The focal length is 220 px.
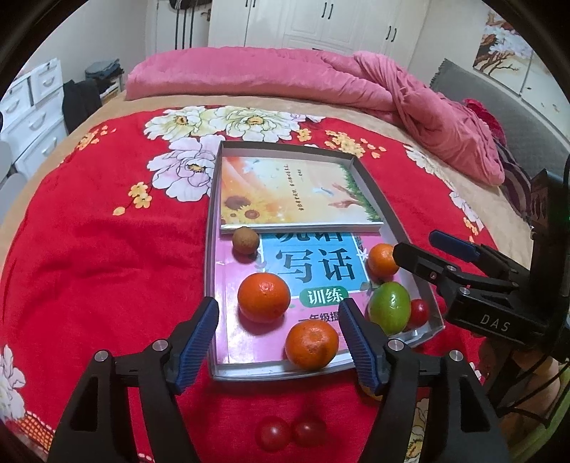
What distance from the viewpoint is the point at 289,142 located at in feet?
1.185

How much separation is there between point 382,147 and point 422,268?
14.95 inches

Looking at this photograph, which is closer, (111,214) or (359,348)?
(359,348)

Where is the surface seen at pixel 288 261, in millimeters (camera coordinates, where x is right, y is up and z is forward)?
(7, -17, 221)

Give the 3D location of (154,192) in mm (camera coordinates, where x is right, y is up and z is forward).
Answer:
(-155, 63, 234)

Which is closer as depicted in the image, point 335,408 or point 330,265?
point 335,408

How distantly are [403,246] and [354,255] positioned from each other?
9.7cm

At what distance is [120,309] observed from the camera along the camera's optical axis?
0.159m

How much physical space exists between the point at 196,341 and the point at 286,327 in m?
0.110

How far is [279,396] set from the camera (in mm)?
146

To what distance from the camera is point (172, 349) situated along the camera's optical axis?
0.239 ft

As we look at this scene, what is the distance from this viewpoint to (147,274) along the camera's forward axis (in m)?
0.190

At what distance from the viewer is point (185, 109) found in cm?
37.2

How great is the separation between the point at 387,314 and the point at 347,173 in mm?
236

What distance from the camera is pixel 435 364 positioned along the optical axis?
6.3 cm

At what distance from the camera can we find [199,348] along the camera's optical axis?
0.280 feet

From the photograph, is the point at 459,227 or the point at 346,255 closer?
the point at 346,255

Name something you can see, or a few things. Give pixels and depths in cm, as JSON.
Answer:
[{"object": "red tomato", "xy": [418, 311], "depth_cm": 17.9}, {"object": "rolled pink quilt", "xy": [285, 74], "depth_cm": 51.6}, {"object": "shallow grey tray", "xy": [210, 249], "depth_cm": 19.3}, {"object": "green fruit", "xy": [389, 307], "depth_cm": 17.2}, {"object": "small brown fruit", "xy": [245, 240], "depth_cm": 20.2}]
